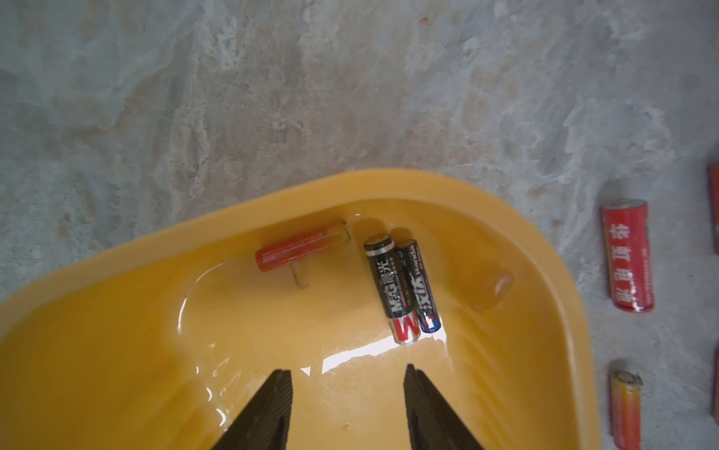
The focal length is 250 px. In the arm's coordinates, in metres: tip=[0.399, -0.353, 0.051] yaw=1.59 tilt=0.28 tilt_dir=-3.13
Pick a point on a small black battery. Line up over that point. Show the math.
Small black battery: at (385, 266)
Going straight down, the gripper lands at: (351, 332)
Error right in the picture: about 0.016 m
Error up in the picture: about 0.033 m
Picture right, in the arm's axes = (cos(yaw), sin(yaw)) = (cos(1.59), sin(1.59)) = (-0.019, 1.000)
Picture up, in the arm's axes = (-sin(yaw), cos(yaw)) = (-1.000, -0.019)
Move = error right * picture right + error up * picture up = 0.016 * (-0.019, 1.000) + 0.033 * (-1.000, -0.019) = (-0.033, 0.015) m
Goal = tip + move = (0.399, -0.353) + (-0.033, 0.015) = (0.366, -0.338) m
Length of the move = sqrt((-0.033)^2 + 0.015^2) = 0.036 m
Lined up already (within 0.02 m)? 0.036 >= 0.02, so no
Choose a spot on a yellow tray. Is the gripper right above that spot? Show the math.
Yellow tray: at (155, 347)
Going straight down, the gripper lands at: (351, 332)
Error right in the picture: about -0.088 m
Error up in the picture: about -0.001 m
Picture right, in the arm's axes = (cos(yaw), sin(yaw)) = (cos(1.59), sin(1.59)) = (-0.019, 1.000)
Picture up, in the arm's axes = (-sin(yaw), cos(yaw)) = (-1.000, -0.019)
Move = error right * picture right + error up * picture up = -0.088 * (-0.019, 1.000) + (-0.001) * (-1.000, -0.019) = (0.003, -0.088) m
Goal = tip + move = (0.399, -0.353) + (0.003, -0.088) = (0.402, -0.441) m
Length of the move = sqrt(0.003^2 + (-0.088)^2) = 0.088 m
Lined up (within 0.02 m)? 0.088 >= 0.02, so no
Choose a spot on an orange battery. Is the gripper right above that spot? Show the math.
Orange battery: at (625, 381)
Going straight down, the gripper lands at: (351, 332)
Error right in the picture: about 0.140 m
Error up in the picture: about -0.026 m
Picture right, in the arm's axes = (cos(yaw), sin(yaw)) = (cos(1.59), sin(1.59)) = (-0.019, 1.000)
Picture up, in the arm's axes = (-sin(yaw), cos(yaw)) = (-1.000, -0.019)
Move = error right * picture right + error up * picture up = 0.140 * (-0.019, 1.000) + (-0.026) * (-1.000, -0.019) = (0.023, 0.140) m
Goal = tip + move = (0.399, -0.353) + (0.023, 0.140) = (0.422, -0.213) m
Length of the move = sqrt(0.023^2 + 0.140^2) = 0.142 m
Lined up (within 0.02 m)? 0.142 >= 0.02, so no
